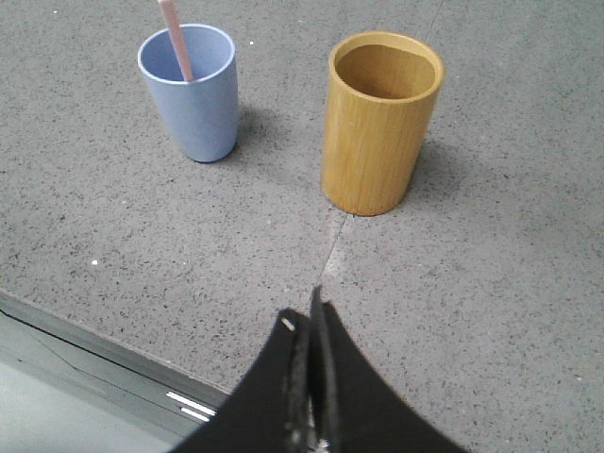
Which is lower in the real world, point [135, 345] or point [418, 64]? Point [135, 345].
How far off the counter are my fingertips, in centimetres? Approximately 22.5cm.
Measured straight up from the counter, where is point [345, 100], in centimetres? Approximately 12.3cm.
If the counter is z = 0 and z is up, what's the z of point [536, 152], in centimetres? Approximately 0.0cm.
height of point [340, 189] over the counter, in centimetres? Approximately 2.7cm.
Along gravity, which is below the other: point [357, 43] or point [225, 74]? Point [225, 74].
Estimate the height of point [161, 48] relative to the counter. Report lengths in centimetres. Approximately 9.7cm.
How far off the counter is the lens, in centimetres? Approximately 33.8cm.
